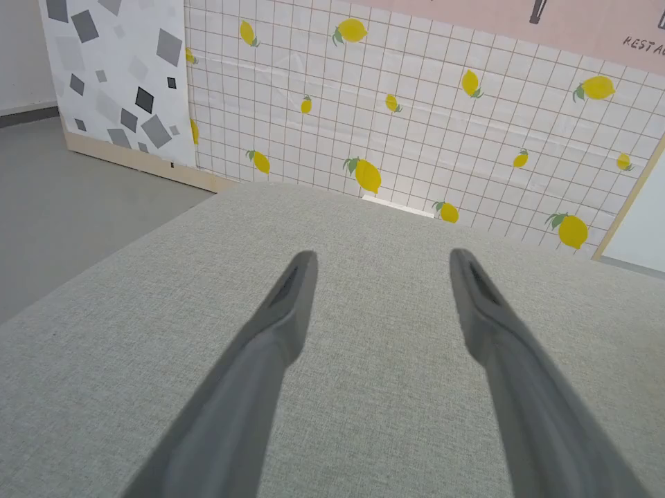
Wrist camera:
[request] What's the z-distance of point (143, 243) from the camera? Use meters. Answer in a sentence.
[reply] The z-distance from the camera to point (143, 243) is 0.356 m.
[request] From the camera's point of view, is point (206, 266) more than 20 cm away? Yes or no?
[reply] yes
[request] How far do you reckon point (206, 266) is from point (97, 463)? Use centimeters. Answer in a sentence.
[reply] In the real scene, point (206, 266) and point (97, 463) are separated by 17.0 cm, point to point.
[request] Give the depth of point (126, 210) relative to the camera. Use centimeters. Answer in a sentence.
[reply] The z-distance from the camera to point (126, 210) is 106.7 cm.
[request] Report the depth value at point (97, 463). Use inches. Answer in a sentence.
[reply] In camera coordinates, point (97, 463) has a depth of 7.4 in.
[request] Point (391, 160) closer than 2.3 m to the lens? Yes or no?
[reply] yes
